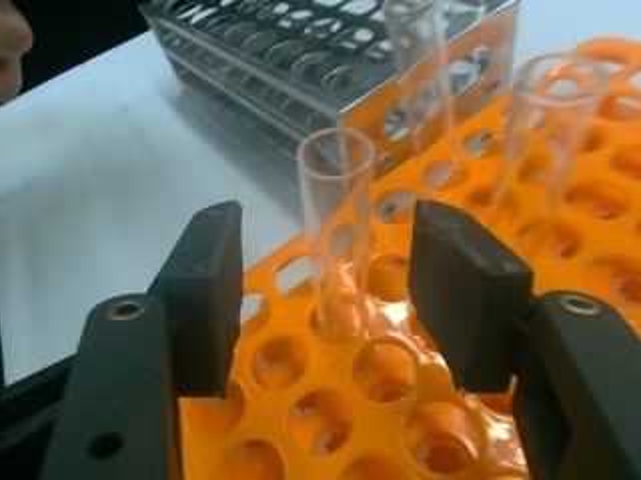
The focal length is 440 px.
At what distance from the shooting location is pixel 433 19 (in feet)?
0.39

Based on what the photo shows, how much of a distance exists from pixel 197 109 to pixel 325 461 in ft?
0.98

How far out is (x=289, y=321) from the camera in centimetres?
14.0

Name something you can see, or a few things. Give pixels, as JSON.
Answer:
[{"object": "clear test tube", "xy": [335, 231]}]

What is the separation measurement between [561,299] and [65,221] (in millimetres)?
303

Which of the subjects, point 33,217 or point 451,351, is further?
point 33,217

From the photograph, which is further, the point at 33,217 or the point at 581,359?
the point at 33,217

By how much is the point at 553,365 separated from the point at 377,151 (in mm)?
138

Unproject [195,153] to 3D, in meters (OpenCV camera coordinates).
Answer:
(-0.089, -0.062, 0.303)

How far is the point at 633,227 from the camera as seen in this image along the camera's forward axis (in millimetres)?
136

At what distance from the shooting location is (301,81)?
0.19m

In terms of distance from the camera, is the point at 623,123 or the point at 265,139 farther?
the point at 265,139

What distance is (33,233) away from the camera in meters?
0.29

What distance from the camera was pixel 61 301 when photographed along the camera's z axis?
0.784 ft

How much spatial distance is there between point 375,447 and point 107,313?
0.252ft

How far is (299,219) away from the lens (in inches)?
9.44

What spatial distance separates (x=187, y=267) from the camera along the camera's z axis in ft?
0.25

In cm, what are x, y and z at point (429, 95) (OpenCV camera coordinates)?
(3.4, -4.5, 13.7)
